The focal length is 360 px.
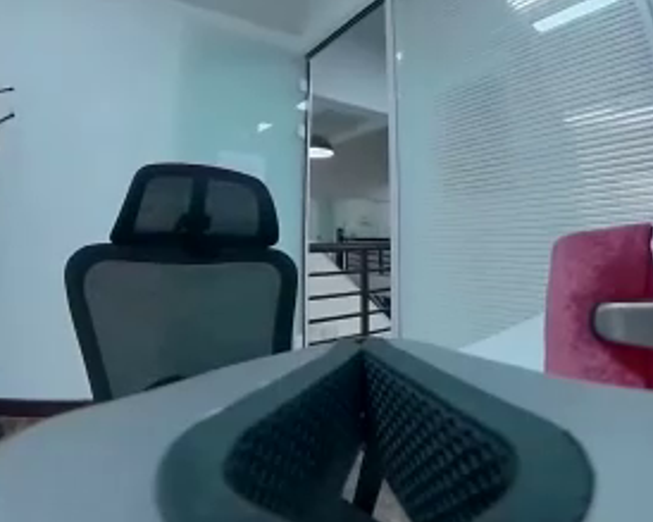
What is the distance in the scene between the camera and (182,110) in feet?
6.370

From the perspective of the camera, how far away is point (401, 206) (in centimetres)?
160.4

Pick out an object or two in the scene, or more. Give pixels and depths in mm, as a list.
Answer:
- chair (187, 280): 771 mm

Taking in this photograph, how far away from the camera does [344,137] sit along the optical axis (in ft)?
8.225

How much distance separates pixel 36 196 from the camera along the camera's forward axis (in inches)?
63.97

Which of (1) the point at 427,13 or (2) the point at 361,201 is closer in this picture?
(1) the point at 427,13

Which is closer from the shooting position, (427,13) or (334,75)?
(427,13)

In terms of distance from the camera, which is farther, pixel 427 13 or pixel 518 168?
pixel 427 13

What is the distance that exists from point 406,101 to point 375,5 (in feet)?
2.295

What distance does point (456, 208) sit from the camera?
53.66 inches

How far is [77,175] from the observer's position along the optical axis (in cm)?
171.4

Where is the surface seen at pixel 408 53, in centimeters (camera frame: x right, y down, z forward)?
(39.0, -96.6, 146.8)

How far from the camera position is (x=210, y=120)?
2.033 m

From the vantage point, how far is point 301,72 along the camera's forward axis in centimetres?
231.4

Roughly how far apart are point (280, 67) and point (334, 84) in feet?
1.511

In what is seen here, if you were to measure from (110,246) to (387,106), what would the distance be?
1.417 metres

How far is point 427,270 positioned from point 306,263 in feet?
3.611

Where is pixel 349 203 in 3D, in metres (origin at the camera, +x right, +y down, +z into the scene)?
(0.162, -0.405, 2.568)
